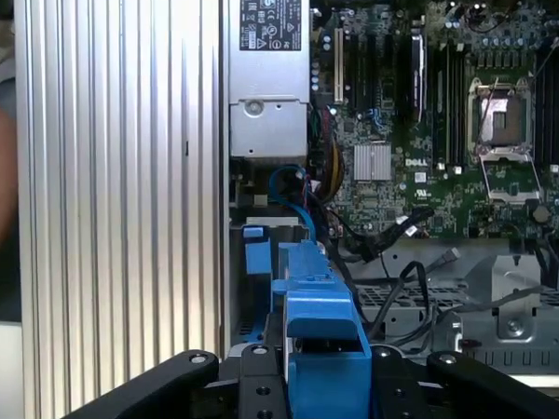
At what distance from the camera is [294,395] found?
0.100 meters

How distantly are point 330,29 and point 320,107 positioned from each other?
0.412 feet

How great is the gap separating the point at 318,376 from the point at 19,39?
567 millimetres

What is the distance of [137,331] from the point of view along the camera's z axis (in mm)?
474

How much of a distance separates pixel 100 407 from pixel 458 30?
50.0cm

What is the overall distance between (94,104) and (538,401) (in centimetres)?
51.8

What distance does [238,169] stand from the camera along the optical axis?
32.9cm

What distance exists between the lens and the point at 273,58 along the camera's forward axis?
0.298 meters

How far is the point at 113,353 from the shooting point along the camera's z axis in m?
0.476

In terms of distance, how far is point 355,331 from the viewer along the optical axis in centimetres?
10.8

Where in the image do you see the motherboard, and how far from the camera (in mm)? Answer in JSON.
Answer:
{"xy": [447, 126], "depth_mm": 415}

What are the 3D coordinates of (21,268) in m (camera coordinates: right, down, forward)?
(-0.335, 0.077, 0.472)

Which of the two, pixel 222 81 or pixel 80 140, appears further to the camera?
pixel 80 140

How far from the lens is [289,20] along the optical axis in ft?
0.975

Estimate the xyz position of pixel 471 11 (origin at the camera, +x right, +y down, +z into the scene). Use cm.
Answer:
(22.4, -23.1, 42.7)

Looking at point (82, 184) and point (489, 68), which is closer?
point (489, 68)

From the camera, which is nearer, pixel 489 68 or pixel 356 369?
pixel 356 369

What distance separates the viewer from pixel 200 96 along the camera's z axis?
46.8 centimetres

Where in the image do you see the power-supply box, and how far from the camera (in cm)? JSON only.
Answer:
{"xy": [269, 79], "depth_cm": 29.9}
